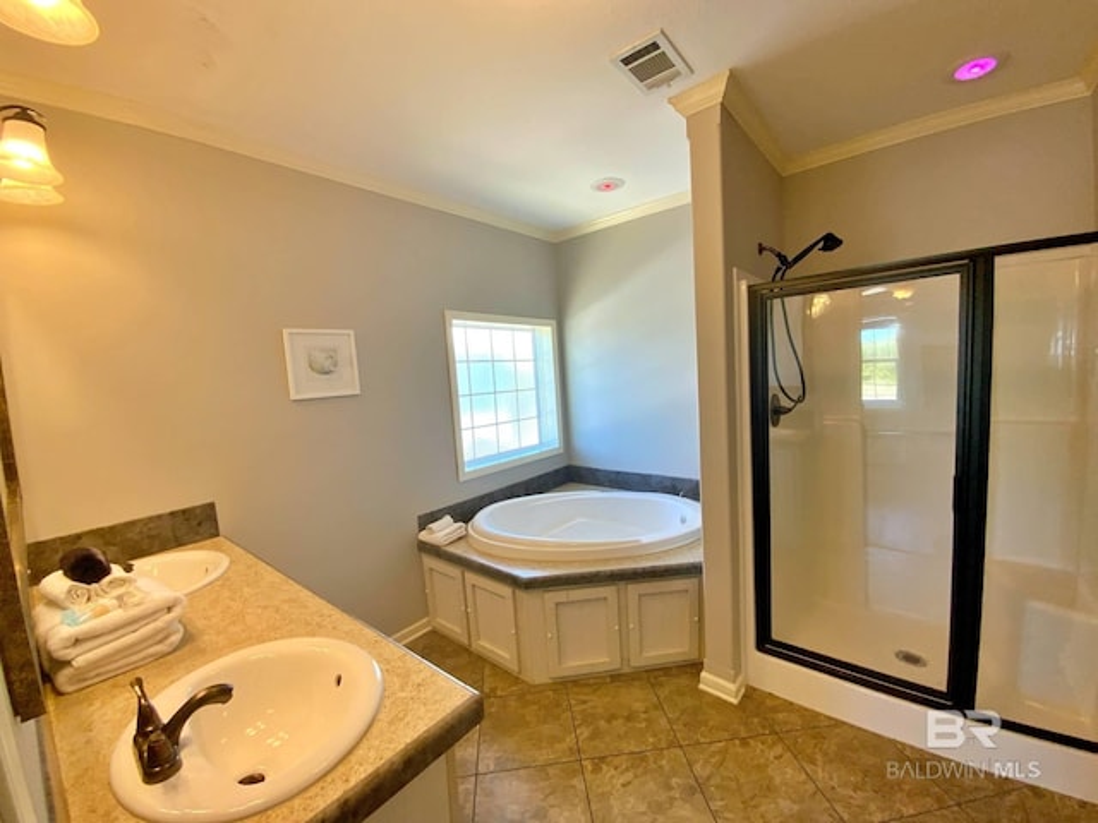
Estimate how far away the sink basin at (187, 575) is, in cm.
171.7
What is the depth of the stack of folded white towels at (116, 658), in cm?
105.5
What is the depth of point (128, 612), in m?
1.062
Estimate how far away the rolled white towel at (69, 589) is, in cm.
110.4
